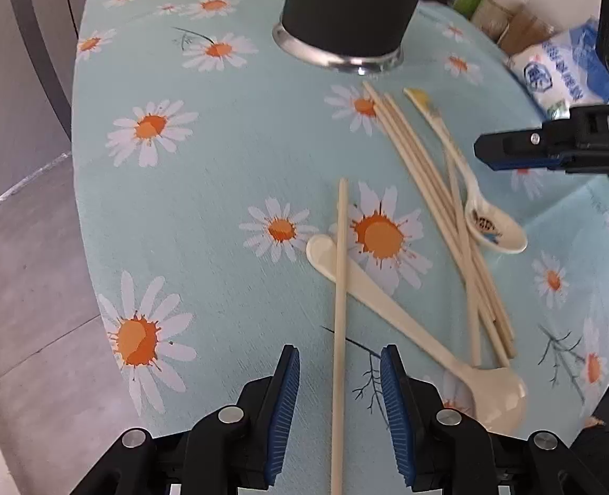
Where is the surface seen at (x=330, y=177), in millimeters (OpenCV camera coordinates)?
(15, -41, 188)

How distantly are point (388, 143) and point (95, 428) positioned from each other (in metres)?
1.173

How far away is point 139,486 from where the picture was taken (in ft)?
0.163

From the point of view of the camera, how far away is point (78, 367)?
2.873 feet

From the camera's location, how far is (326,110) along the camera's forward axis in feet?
0.696

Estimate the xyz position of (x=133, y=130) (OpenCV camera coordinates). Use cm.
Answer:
(-11.5, -7.9, 18.7)

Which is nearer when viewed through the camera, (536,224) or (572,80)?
(536,224)

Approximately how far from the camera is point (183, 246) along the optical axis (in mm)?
159

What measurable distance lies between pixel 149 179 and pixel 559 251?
286 millimetres

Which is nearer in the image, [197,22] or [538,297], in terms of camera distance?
[538,297]

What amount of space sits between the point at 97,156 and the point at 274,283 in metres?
0.146

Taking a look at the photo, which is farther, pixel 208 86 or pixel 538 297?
pixel 208 86

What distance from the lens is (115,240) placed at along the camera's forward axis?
0.156m

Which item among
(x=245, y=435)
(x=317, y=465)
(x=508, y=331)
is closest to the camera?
(x=245, y=435)

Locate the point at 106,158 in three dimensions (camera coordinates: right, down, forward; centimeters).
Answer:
(-12.8, -5.8, 17.6)

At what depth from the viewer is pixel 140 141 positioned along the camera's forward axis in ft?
0.603

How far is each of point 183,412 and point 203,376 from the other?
2.0 cm

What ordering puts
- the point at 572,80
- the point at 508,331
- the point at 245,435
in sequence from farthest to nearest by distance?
1. the point at 572,80
2. the point at 508,331
3. the point at 245,435

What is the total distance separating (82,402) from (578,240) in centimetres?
129.2

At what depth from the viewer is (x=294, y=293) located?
156mm

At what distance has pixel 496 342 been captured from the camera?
0.153 m

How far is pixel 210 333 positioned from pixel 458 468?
11.9cm

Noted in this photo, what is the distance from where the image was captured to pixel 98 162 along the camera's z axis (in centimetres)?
17.4
